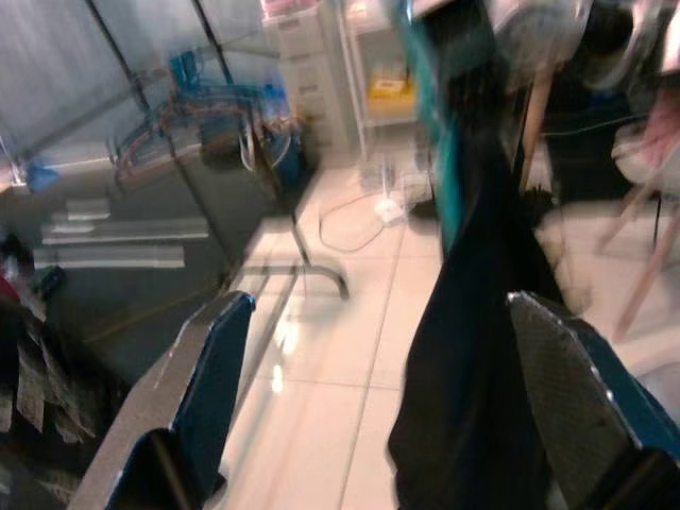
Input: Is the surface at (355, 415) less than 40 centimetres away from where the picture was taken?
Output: No.
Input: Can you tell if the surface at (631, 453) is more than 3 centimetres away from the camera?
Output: Yes.
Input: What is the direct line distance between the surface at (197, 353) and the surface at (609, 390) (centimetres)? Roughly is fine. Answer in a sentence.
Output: The distance is about 7 centimetres.
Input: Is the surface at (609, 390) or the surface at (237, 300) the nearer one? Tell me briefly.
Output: The surface at (609, 390).
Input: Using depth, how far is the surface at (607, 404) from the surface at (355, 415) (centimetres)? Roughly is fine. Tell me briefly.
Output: Close to 106 centimetres.
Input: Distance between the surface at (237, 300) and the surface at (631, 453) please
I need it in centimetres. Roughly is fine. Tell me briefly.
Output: Best guess: 9 centimetres.
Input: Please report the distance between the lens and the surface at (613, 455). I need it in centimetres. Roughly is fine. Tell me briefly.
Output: Roughly 7 centimetres from the viewpoint.
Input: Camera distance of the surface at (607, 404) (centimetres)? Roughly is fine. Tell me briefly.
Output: 7 centimetres, roughly.
